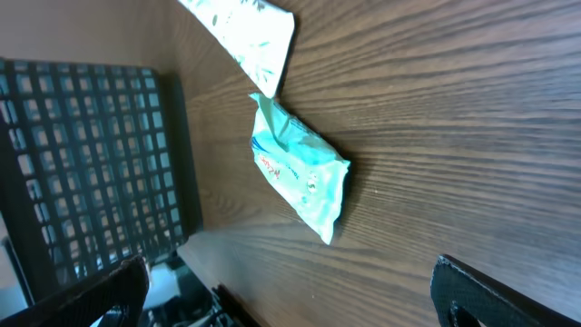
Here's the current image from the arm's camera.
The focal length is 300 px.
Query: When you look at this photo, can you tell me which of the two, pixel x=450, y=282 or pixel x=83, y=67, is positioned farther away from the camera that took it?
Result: Of pixel x=450, y=282 and pixel x=83, y=67, the one with the larger depth is pixel x=83, y=67.
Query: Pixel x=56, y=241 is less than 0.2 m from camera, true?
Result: no
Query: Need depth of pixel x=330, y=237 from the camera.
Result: Pixel x=330, y=237 is at a depth of 0.243 m.
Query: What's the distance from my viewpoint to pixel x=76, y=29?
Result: From where the picture was taken, pixel x=76, y=29 is about 0.794 m away.
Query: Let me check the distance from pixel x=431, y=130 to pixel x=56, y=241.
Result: The distance from pixel x=431, y=130 to pixel x=56, y=241 is 0.525 m.
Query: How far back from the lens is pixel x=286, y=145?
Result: The estimated depth of pixel x=286, y=145 from the camera is 0.235 m.
